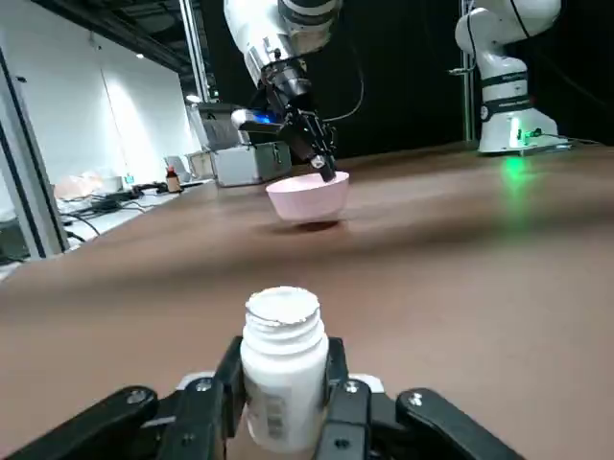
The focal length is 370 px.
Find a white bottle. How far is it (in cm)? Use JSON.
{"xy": [284, 347], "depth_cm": 12.8}
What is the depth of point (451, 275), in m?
0.312
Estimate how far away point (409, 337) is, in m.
0.233
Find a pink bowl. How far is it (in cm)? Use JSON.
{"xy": [303, 198], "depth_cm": 49.8}
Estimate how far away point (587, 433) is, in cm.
14.8
